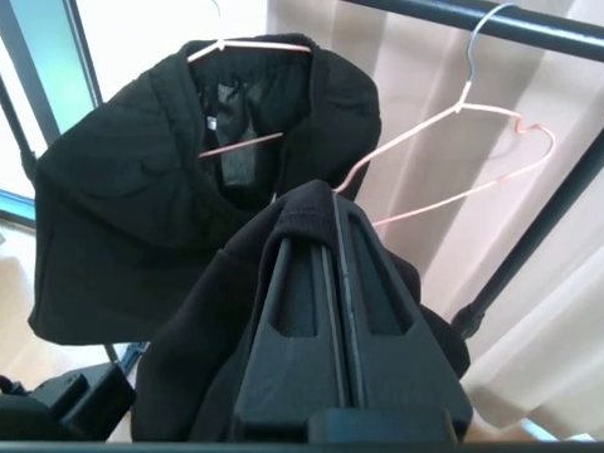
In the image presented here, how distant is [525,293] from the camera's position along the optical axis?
847 mm

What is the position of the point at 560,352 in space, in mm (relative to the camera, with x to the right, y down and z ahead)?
(597, 292, 940)

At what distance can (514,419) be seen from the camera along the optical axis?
1215 mm

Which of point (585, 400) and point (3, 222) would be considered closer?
point (585, 400)

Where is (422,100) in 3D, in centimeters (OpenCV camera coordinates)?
(19.7, -20.9, 67.0)

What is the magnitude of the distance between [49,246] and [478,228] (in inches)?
27.14

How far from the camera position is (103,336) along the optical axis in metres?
0.61

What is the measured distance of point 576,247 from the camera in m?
0.73

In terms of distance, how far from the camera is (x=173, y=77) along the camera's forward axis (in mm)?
407

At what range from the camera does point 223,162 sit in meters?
0.53

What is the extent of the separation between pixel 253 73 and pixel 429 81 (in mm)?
307

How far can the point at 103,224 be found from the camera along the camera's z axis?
1.516ft

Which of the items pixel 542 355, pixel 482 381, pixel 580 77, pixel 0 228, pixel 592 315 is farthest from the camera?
pixel 0 228

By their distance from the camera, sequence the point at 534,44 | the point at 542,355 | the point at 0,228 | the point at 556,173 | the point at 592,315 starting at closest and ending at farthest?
1. the point at 534,44
2. the point at 556,173
3. the point at 592,315
4. the point at 542,355
5. the point at 0,228

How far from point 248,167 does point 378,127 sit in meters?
0.20

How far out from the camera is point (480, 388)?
3.890ft

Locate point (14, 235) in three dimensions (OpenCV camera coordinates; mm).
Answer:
(-1128, 37, 1558)

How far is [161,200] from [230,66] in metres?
0.17

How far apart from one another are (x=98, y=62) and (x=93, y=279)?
0.80 meters

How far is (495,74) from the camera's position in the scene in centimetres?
57.8

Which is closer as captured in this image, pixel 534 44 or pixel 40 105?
pixel 534 44

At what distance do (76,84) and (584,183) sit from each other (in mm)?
1141

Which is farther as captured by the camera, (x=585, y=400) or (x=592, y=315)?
(x=585, y=400)
